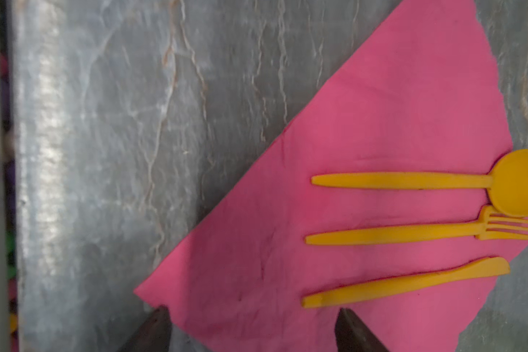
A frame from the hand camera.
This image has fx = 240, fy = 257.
tip-to-spoon at 520,183 offset (cm; count right and up and forward as positive): (16.8, 1.9, 7.1)
remaining TCP advance to the pink napkin at 409,110 (cm): 6.0
the pink napkin at 409,110 up/down offset (gripper frame) (cm; positive means up): 6.3
the pink napkin at 409,110 left/right from fingers (cm; count right as positive): 7.9
